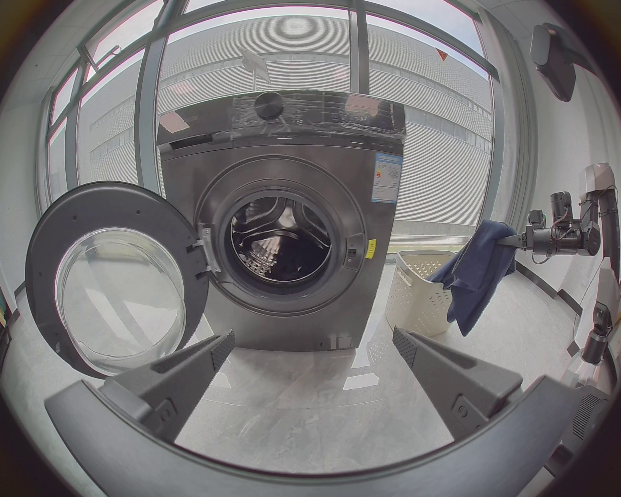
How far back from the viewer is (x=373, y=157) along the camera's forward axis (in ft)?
1.050

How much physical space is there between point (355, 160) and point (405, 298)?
0.560 meters

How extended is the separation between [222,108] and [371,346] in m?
0.928

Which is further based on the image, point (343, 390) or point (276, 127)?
point (343, 390)

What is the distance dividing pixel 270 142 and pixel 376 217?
28.8 centimetres

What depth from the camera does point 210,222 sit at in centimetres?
38.4

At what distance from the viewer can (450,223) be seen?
1.257m

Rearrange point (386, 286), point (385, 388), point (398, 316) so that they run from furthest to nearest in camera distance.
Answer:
point (386, 286) > point (398, 316) > point (385, 388)

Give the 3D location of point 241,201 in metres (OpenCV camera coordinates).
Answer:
(-0.158, -0.105, 0.361)

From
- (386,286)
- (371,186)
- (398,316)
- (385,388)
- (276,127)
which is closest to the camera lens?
(276,127)

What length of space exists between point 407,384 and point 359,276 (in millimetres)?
489

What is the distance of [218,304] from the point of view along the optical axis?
49.2cm

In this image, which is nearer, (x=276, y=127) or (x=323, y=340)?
(x=276, y=127)

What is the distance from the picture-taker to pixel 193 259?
1.168 feet

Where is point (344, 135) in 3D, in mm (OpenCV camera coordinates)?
(69, -227, 299)

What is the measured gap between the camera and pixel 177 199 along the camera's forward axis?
0.347 metres

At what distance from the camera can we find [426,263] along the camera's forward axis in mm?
738

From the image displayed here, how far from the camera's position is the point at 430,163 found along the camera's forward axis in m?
1.028

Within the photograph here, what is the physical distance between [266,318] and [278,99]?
1.923 feet

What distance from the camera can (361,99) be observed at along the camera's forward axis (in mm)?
268

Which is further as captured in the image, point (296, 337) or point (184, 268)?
point (296, 337)

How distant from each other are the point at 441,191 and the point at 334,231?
131.4cm

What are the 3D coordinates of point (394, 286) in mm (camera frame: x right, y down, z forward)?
(376, 172, 693)
